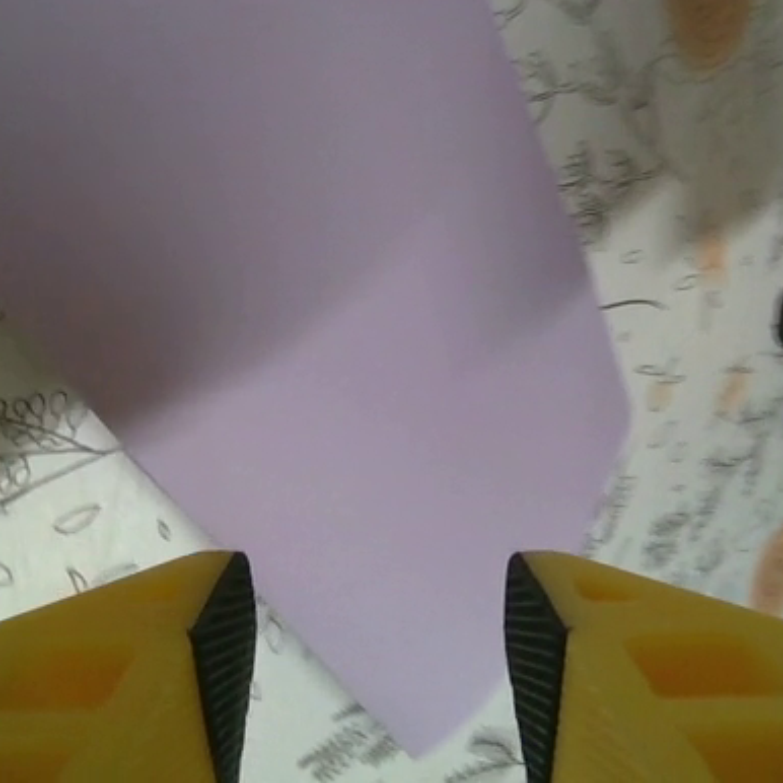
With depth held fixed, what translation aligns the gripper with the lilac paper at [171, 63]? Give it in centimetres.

left by 3.0cm / up by 5.2cm

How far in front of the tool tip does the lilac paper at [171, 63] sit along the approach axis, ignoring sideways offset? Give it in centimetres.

approx. 4.8cm

